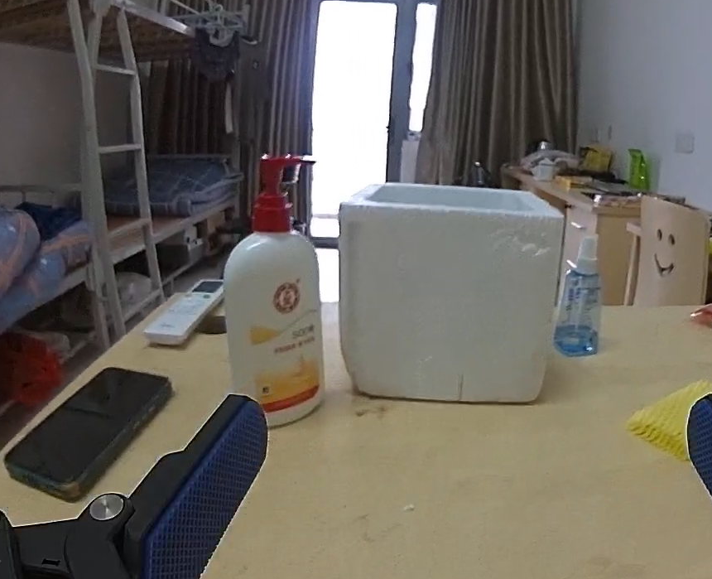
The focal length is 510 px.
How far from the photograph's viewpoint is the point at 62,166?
278.3 centimetres

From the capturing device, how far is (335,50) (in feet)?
11.720

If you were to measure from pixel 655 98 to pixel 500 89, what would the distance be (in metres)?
1.416

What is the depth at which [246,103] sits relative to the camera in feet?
10.929

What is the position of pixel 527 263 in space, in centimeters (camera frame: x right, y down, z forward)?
(12.7, -1.8, 36.3)

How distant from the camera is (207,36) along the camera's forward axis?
8.459 ft

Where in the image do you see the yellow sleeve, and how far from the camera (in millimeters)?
(662, 421), 325 millimeters

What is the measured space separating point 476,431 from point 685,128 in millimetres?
2121

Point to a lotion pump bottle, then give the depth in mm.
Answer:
[273,313], 349 mm

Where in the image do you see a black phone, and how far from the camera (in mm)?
(91, 430), 332 mm

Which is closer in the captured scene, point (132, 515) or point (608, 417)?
point (132, 515)

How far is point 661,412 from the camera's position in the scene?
0.334 m

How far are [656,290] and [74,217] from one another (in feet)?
6.377

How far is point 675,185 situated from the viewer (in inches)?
75.65

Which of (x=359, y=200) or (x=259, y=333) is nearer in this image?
(x=259, y=333)

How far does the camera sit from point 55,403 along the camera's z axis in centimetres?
37.3

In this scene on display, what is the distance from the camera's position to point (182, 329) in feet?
1.660

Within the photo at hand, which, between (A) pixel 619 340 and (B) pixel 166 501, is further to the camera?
(A) pixel 619 340

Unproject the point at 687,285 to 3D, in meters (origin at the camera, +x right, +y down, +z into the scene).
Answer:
(0.710, 0.002, 0.936)

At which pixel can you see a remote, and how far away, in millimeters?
[181, 311], 551 millimeters

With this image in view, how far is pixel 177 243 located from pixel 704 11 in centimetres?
306.2
